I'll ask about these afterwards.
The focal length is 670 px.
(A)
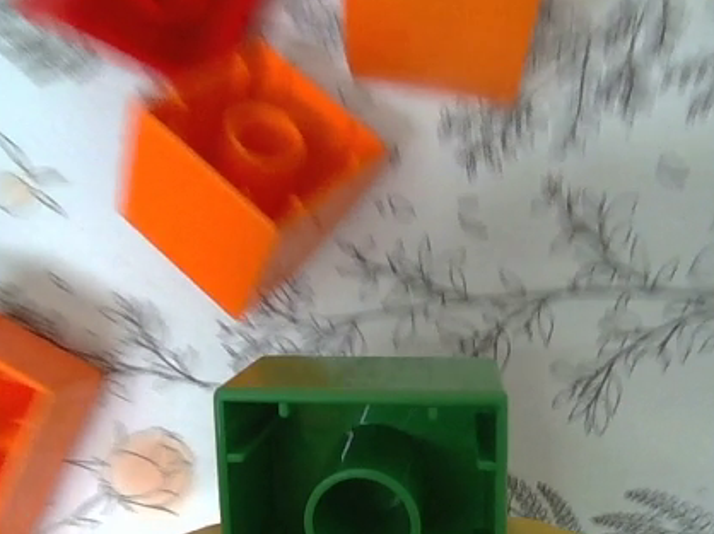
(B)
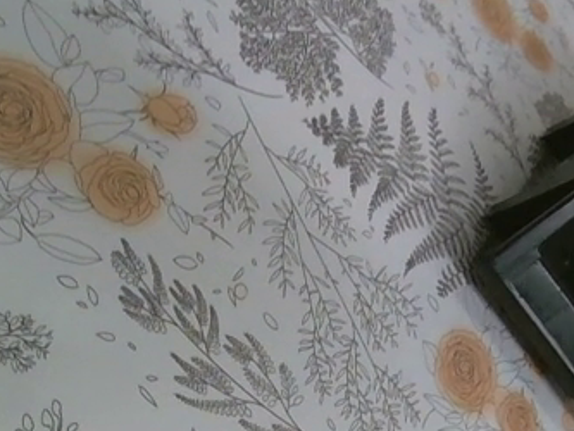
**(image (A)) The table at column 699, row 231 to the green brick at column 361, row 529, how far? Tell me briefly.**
roughly 84 millimeters

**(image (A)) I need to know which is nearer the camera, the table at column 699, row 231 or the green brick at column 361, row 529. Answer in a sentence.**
The green brick is closest.

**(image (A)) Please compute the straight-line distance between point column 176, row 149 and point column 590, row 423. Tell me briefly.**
Around 89 millimeters.

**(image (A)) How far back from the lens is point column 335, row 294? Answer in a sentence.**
The camera is 132 millimeters from point column 335, row 294.

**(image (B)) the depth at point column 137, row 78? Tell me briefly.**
About 270 millimeters from the camera.

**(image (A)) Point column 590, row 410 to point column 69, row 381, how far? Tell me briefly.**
98 millimeters or so.

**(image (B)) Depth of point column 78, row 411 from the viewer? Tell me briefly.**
214 millimeters or so.

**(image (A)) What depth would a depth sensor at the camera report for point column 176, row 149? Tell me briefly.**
Around 107 millimeters.

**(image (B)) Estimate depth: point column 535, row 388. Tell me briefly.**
Roughly 330 millimeters.

